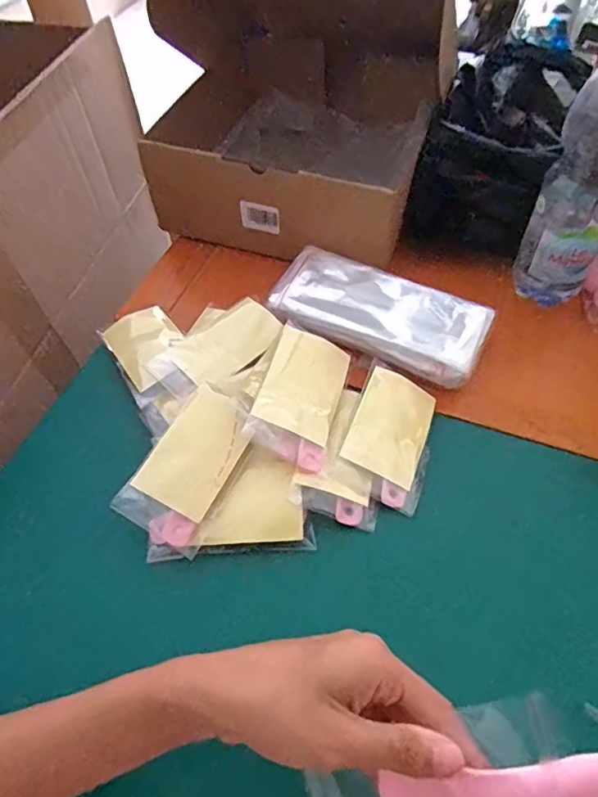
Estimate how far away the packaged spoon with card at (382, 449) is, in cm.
43.2
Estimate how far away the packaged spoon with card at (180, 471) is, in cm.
39.7
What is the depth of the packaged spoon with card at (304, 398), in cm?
42.1
